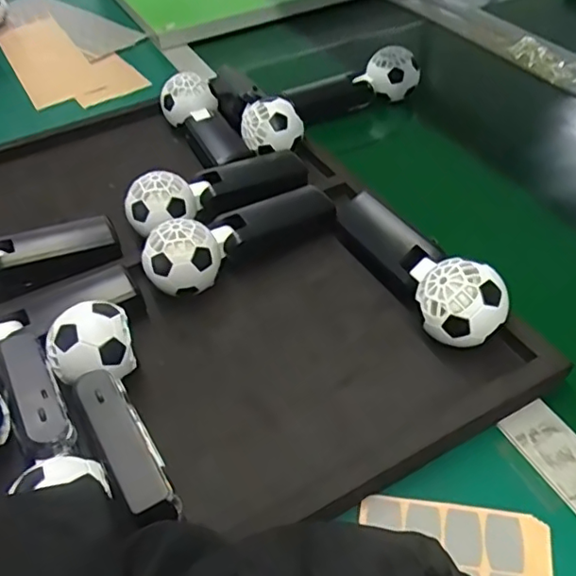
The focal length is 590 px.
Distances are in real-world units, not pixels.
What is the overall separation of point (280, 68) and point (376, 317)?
2.097ft

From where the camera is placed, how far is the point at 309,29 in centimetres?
95.2

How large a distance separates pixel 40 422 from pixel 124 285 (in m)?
0.154

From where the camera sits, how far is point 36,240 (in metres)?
0.529

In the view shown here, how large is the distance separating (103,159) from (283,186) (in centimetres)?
29.5

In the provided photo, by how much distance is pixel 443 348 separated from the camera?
1.440 feet

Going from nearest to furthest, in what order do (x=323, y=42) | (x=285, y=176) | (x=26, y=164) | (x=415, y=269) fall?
(x=415, y=269), (x=285, y=176), (x=26, y=164), (x=323, y=42)

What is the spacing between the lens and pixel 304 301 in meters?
0.484

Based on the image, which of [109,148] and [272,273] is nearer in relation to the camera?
[272,273]

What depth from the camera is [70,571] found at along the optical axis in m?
0.233

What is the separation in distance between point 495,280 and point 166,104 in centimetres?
44.3

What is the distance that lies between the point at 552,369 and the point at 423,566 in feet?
0.852

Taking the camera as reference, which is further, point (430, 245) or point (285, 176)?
point (285, 176)

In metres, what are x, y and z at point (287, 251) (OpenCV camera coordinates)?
(0.000, -0.033, 0.523)

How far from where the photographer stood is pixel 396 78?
0.706 meters

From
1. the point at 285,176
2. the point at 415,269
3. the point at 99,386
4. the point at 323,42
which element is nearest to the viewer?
the point at 99,386

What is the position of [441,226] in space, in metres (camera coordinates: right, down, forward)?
(0.200, -0.081, 0.764)

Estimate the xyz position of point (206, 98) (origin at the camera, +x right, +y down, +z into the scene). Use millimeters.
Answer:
(-97, -224, 691)

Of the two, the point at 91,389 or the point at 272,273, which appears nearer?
the point at 91,389

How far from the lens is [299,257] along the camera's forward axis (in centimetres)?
51.8

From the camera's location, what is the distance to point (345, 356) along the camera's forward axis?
1.451ft

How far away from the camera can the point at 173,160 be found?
70.4 cm

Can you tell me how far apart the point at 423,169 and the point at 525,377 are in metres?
0.403
